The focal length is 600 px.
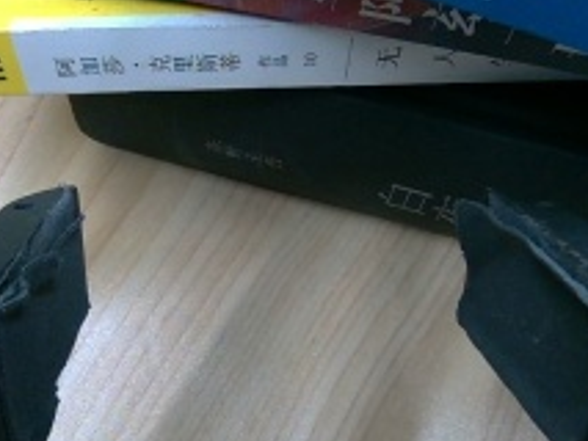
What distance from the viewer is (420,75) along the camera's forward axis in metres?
0.11

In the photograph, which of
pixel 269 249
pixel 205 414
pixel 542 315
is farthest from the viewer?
pixel 269 249

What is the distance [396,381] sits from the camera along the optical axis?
0.13 meters

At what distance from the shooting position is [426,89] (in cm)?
11.9

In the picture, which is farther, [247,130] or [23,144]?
[23,144]

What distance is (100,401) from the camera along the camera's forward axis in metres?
0.12

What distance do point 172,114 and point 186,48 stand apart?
1.04 inches

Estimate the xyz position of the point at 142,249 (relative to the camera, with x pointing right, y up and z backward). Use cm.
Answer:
(-3.6, -0.7, -14.1)

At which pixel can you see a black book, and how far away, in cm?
[426,147], 12.2 cm

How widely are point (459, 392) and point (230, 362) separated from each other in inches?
1.91

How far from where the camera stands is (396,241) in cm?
14.6

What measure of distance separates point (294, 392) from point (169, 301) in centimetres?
3.4

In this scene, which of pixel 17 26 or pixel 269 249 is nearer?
pixel 17 26

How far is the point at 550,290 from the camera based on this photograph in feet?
0.27

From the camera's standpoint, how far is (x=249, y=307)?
0.14 meters

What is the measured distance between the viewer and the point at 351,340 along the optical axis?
132 millimetres

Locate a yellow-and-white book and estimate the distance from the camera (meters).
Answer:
(205, 59), 0.108 meters

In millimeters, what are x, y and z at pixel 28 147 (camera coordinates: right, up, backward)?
(-71, 20, -154)

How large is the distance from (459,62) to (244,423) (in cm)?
8.1
